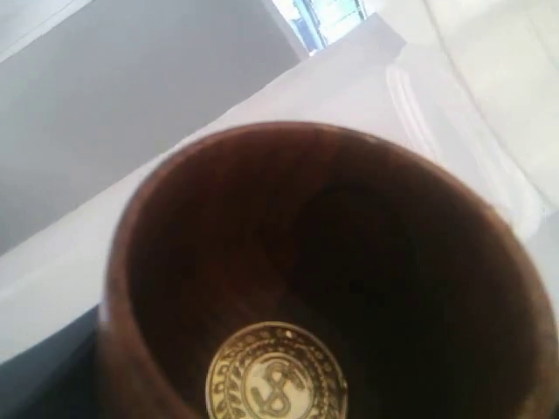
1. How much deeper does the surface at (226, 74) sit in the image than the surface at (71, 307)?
approximately 0.63 m
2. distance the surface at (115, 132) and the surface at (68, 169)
approximately 0.17 m
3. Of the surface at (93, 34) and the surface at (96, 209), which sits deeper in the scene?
the surface at (93, 34)
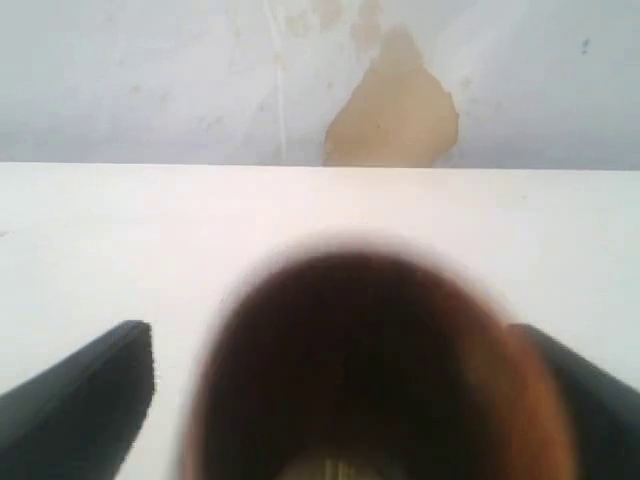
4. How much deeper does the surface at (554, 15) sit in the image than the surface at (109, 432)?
approximately 0.30 m
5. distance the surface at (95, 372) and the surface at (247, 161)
approximately 0.35 m
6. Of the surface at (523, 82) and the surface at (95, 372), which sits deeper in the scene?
the surface at (523, 82)
